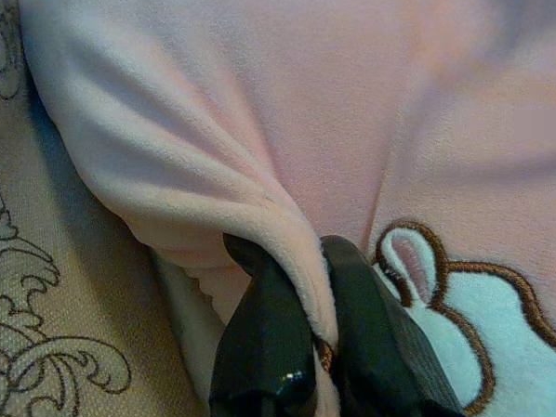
Question: Say how far the surface at 385,338 is from the surface at 92,174. Tell me briefly.
Answer: Close to 0.108 m.

Question: Check whether the surface at 385,338 lies at a greater depth than the surface at 19,149.
Answer: no

Question: Distance of the surface at 19,149 relative to the surface at 204,67? Tell me briefly.
Answer: ~0.077 m

Question: What's the camera's distance to the surface at 240,306? Answer in a sentence.
Answer: The depth is 0.069 m.

Question: camera to the surface at 59,86 distance pls
Tell me briefly.
Answer: Maybe 0.134 m.

